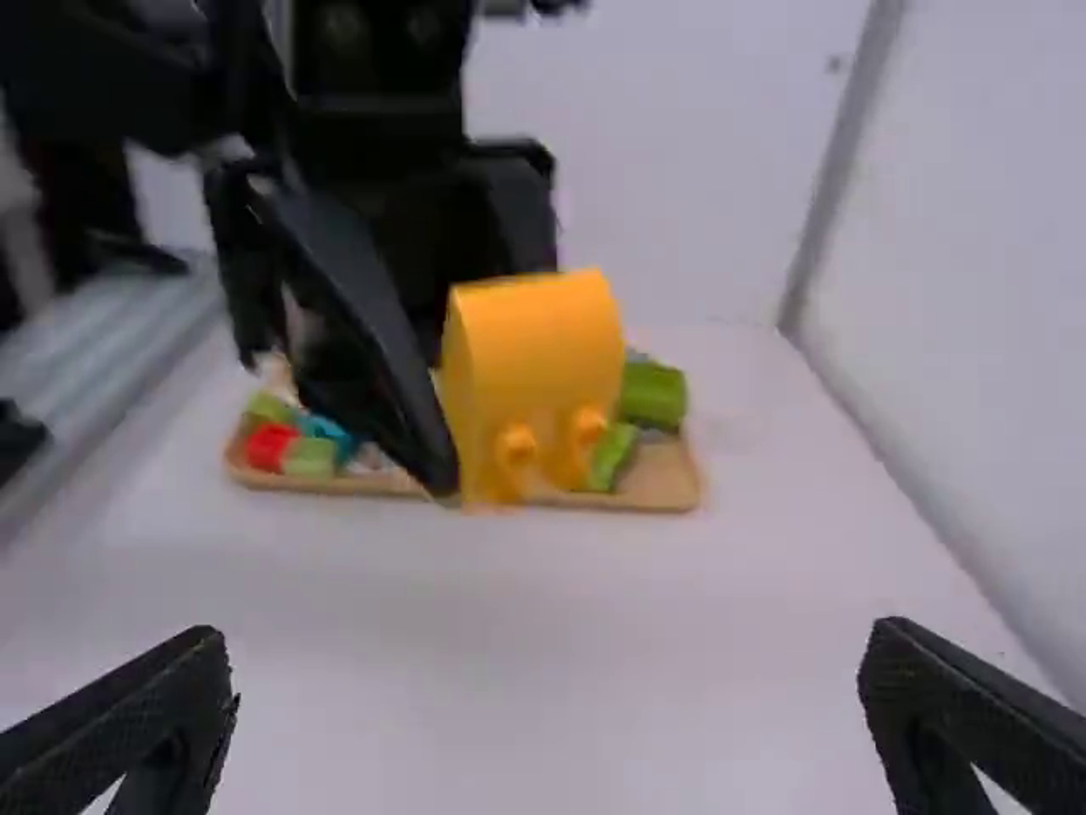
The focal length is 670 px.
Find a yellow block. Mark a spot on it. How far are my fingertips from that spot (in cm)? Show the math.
Where the fingertips would meet: pixel (549, 659), depth ~ 9.5 cm
Yellow block: pixel (533, 348), depth ~ 12.9 cm
Forward = object depth - fingertip depth = 12.9 - 9.5 = 3.4 cm
Right of the fingertips ~ -0.3 cm
Down from the fingertips ~ -4.8 cm
Straight-line distance = sqrt(forward**2 + right**2 + down**2) = sqrt(3.4**2 + (-0.3)**2 + (-4.8)**2) = 5.9 cm
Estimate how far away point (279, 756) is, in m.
0.332
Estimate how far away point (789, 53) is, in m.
0.701
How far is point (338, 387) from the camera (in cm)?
18.4
